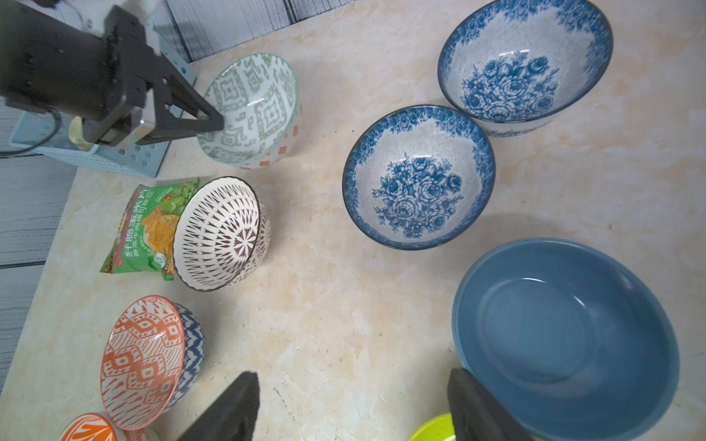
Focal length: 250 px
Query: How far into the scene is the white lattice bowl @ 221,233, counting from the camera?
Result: Looks like 27.5 cm.
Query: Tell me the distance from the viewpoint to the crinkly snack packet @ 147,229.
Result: Maybe 30.5 cm.
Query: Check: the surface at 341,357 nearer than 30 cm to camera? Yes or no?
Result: Yes.
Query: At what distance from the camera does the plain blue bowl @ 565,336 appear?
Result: 18.0 cm.
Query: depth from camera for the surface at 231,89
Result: Maybe 27.7 cm.
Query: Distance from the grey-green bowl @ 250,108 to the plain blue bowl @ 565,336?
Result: They're about 35.7 cm apart.
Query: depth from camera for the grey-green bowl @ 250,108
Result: Close to 28.7 cm.
